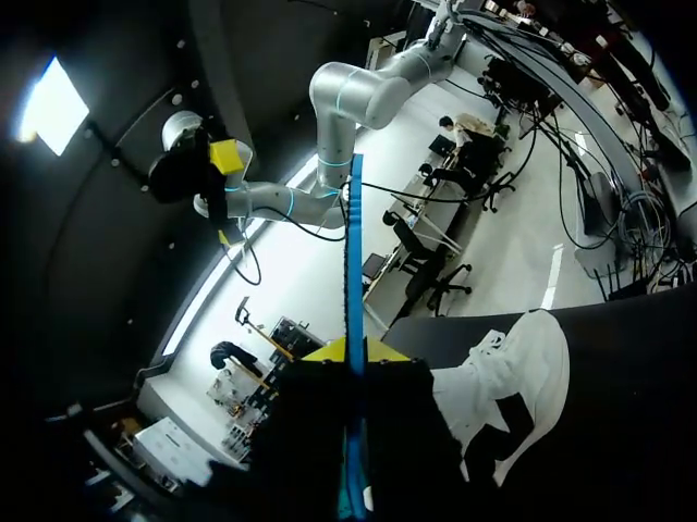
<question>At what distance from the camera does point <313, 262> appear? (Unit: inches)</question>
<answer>125.2 inches</answer>
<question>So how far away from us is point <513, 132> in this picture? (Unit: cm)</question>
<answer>289.8 centimetres</answer>
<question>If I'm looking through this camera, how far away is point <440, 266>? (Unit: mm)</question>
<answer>2258 millimetres</answer>
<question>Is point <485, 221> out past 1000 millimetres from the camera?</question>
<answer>yep</answer>
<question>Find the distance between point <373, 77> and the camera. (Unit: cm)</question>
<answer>34.2 centimetres</answer>
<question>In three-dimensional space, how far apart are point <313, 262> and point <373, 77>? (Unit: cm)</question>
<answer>293.4 centimetres</answer>
